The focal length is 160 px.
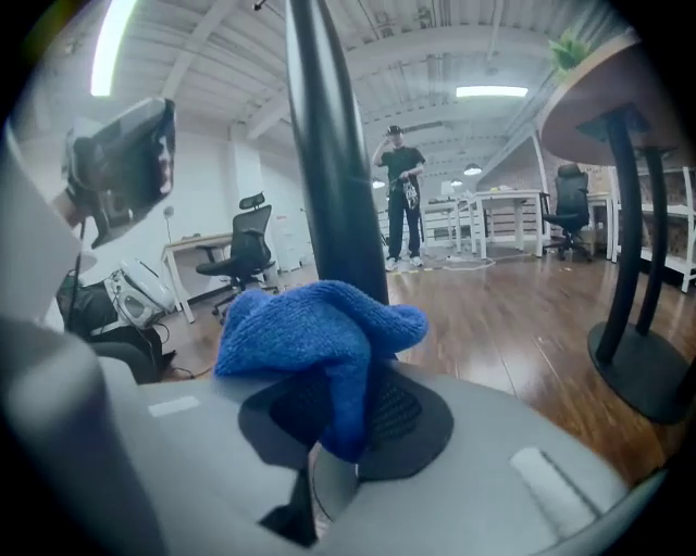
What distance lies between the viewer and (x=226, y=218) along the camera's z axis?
7.551 ft

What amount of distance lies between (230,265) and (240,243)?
47.4cm

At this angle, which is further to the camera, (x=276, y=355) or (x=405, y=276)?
(x=405, y=276)

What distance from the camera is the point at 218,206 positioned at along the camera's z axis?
84.04 inches

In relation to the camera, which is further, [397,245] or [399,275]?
[397,245]

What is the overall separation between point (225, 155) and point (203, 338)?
3.054 meters

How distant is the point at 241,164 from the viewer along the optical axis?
89.58 inches

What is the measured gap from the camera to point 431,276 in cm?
146.2

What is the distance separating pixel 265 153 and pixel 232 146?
88.2 cm

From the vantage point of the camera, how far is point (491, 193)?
1.387m

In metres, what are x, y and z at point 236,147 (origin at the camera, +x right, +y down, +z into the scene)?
(-2.035, -2.286, 2.110)

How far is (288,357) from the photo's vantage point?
0.064 metres

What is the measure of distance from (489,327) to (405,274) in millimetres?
1115

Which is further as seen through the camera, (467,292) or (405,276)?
(405,276)

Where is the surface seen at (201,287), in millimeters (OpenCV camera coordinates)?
(-2276, 180, 1989)

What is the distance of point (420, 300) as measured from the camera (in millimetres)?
1040

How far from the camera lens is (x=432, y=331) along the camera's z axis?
2.304 ft
